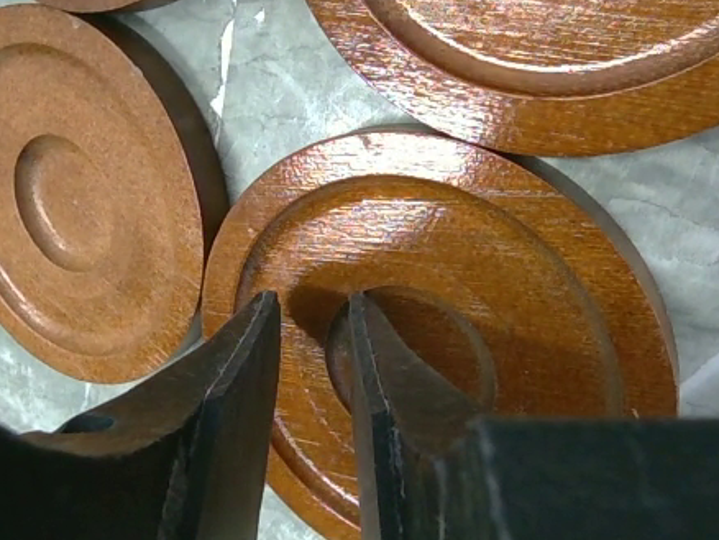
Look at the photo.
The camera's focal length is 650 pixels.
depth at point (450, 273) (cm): 13.5
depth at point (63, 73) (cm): 16.5
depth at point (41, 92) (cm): 17.1
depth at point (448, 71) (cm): 11.9
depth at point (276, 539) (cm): 19.7
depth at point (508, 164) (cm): 11.9
